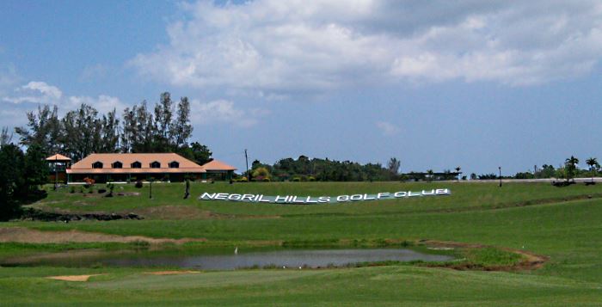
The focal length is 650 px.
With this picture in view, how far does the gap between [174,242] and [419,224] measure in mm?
24410

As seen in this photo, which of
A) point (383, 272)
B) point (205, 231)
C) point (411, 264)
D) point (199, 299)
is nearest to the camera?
point (199, 299)

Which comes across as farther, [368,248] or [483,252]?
[368,248]

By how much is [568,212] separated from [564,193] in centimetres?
1400

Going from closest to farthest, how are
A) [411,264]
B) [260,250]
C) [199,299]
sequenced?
[199,299], [411,264], [260,250]

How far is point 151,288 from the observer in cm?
2752

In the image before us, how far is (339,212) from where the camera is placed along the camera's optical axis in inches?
3081

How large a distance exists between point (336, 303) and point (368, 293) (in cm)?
286

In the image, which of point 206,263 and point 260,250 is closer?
point 206,263

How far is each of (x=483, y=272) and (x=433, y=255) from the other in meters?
13.3

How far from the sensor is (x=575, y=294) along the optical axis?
77.8ft

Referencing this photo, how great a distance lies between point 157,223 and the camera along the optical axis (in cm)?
7038

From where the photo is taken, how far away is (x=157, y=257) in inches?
2009

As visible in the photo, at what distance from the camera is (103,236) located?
63.3 m

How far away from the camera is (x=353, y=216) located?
74.1 m

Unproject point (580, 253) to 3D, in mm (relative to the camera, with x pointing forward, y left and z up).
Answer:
(42312, -18033, -6446)

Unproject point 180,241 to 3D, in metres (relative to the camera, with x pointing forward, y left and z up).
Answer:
(61.53, 11.35, -8.24)

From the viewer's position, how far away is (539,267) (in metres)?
36.6

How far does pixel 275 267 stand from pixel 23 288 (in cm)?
1670

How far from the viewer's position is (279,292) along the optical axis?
2544 cm

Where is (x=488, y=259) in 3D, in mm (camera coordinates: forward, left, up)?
(41312, -11855, -6674)

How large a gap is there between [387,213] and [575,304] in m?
55.9

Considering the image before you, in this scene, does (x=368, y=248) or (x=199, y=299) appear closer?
(x=199, y=299)
